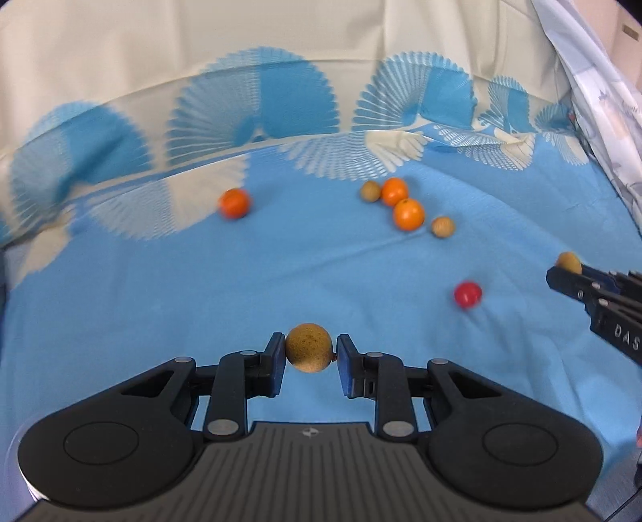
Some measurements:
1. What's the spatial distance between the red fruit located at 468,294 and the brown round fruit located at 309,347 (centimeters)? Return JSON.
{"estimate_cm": 21.9}
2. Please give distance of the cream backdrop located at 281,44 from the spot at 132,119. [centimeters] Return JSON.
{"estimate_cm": 23.7}
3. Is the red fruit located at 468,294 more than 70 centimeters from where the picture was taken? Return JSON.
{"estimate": false}
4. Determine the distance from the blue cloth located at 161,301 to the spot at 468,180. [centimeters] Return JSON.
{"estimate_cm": 46.2}
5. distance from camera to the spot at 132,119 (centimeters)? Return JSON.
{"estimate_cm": 32.1}
